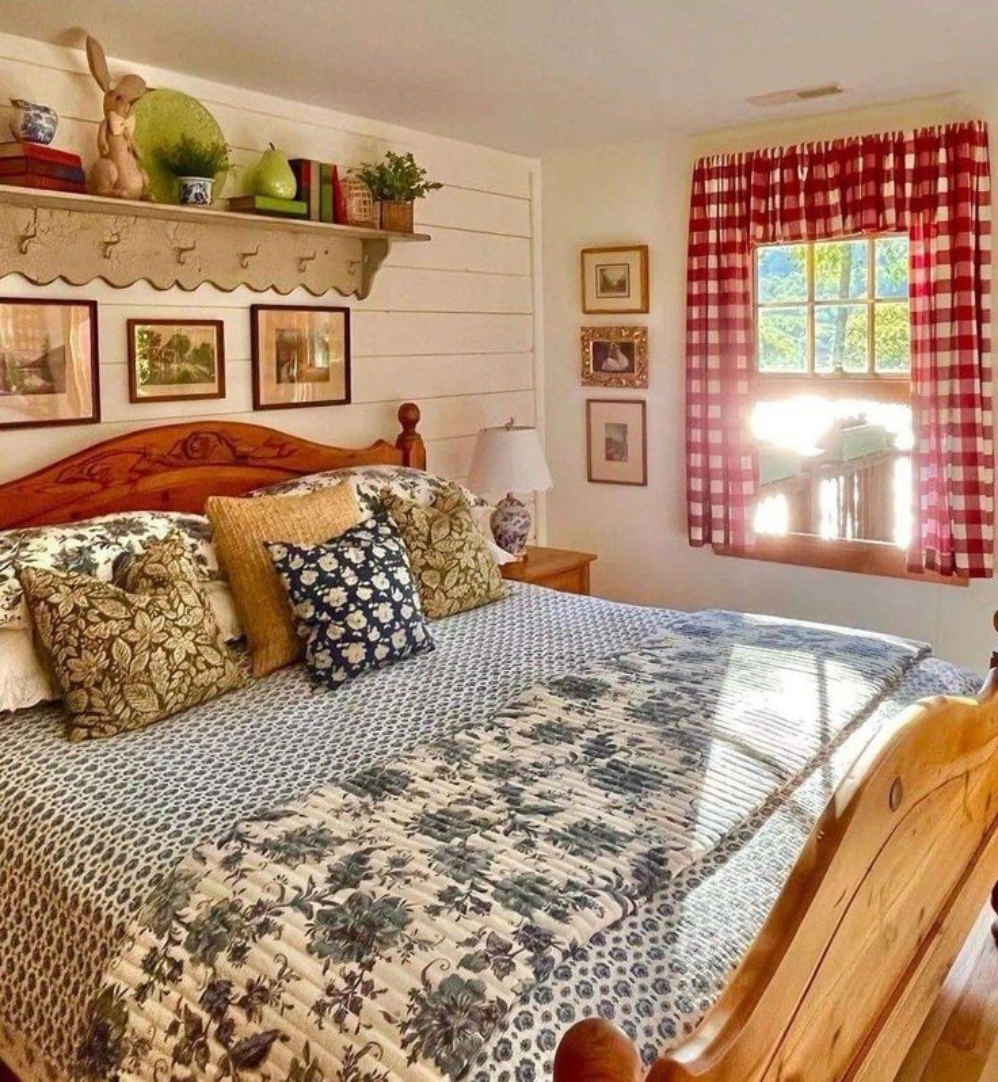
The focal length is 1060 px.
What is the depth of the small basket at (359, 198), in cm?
339.5
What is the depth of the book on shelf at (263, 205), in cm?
306.4
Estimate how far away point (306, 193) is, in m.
3.244
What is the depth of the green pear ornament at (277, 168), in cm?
310.2
